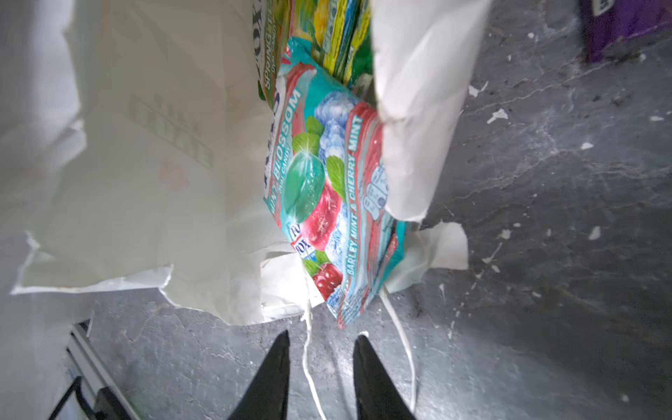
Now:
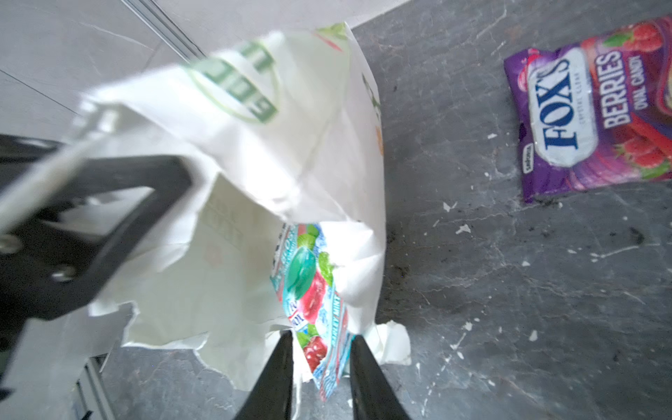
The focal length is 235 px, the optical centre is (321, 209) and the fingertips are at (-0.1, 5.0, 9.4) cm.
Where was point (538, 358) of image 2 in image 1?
[601, 259]
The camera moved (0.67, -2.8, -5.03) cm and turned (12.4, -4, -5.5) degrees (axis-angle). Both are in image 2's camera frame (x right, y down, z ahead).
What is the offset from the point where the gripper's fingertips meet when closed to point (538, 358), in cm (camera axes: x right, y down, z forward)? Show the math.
In image 1: (601, 259)
Lens distortion: small
Without the rotation = (601, 259) rotated by (-12.4, 4, 5.5) degrees = (664, 358)
Parallax in x = 664 - 538 = 126 px
Pixels from centre = 664 - 321 = 343 px
Depth = (focal length · move right - pixels from centre · move ahead) / parallax = (235 · 0.67 - 343 · (-5.03)) / 126 = (157.45 - (-1725.29)) / 126 = 1882.74 / 126 = 14.9 cm
Right of the camera ≈ 13.8 cm
Down from the camera ≈ 8.8 cm
From the fingertips = (right, down, depth) - fingertips = (13.8, 8.8, 14.9) - (-0.1, 5.0, 9.4) = (13.9, 3.8, 5.5) cm
Between the fingers? no
